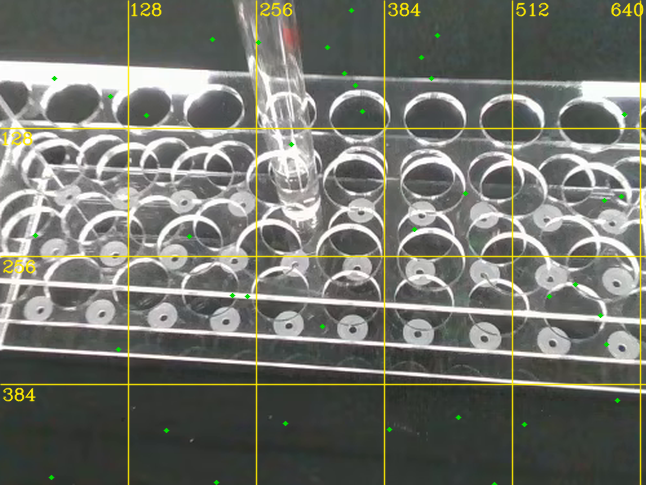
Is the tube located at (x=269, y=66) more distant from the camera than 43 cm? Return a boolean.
False
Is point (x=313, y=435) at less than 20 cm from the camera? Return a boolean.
False
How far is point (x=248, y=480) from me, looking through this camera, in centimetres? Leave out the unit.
27.3
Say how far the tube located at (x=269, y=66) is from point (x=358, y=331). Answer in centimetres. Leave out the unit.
11.0
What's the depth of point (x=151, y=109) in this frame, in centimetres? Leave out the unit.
34.1
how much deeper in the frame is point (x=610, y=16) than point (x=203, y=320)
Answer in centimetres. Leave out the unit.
5.8
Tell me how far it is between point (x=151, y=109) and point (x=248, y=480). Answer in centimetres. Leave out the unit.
16.3
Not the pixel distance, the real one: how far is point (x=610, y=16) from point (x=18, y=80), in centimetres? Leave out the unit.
25.1
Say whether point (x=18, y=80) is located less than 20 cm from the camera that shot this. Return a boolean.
False
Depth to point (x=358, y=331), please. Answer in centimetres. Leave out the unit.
29.1
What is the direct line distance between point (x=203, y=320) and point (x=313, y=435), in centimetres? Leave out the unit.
5.9
